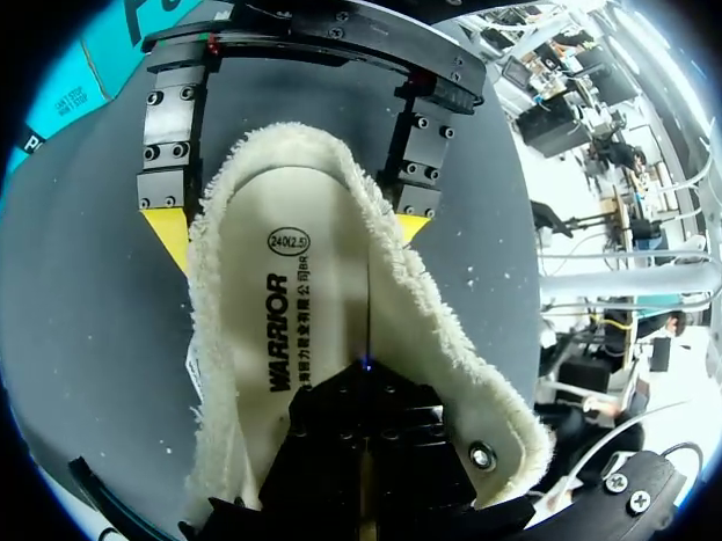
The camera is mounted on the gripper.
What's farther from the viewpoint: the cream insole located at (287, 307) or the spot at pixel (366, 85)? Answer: spot at pixel (366, 85)
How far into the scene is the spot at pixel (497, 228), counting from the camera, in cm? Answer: 18.0
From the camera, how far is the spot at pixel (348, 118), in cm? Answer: 14.0
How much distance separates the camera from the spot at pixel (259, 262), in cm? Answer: 8.9
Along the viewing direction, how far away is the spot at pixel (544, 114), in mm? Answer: 1211
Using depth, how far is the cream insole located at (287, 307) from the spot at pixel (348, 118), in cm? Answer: 12.6
